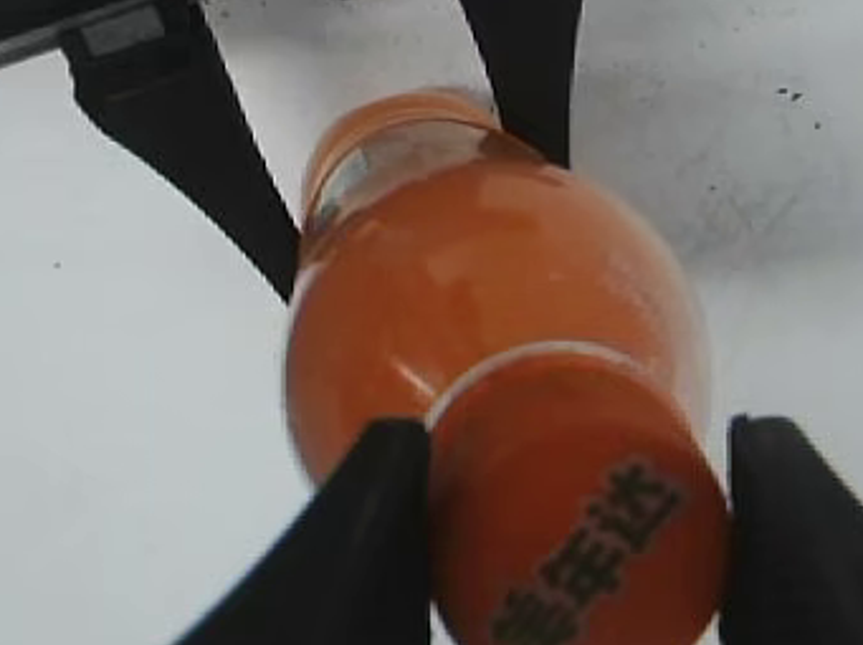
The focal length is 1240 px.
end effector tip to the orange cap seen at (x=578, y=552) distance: 0.6in
